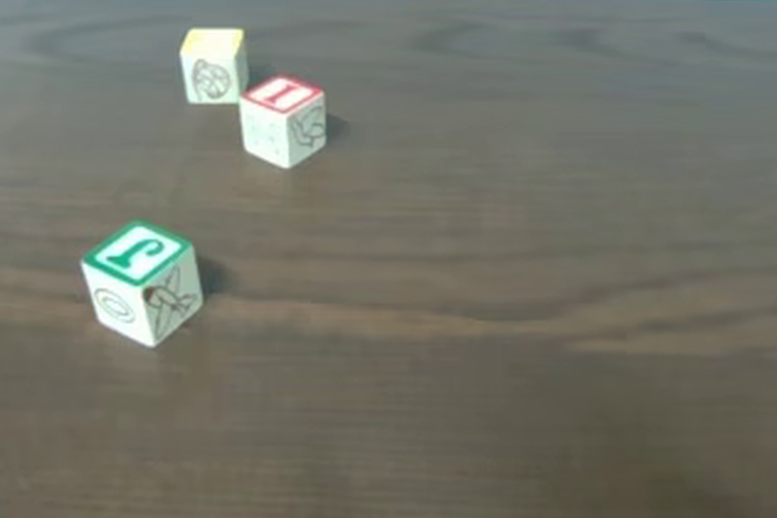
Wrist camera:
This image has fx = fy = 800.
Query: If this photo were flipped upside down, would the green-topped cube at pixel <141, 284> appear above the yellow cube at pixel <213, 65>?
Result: Yes.
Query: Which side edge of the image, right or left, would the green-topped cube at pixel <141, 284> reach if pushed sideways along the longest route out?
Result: Right.
